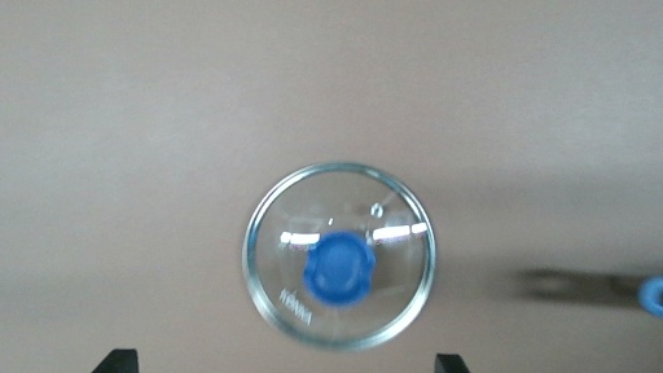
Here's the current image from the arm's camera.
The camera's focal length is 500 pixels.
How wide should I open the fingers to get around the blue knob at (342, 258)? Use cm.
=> Looks like 5.2 cm.
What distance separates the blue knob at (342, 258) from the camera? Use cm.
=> I'd estimate 39.9 cm.
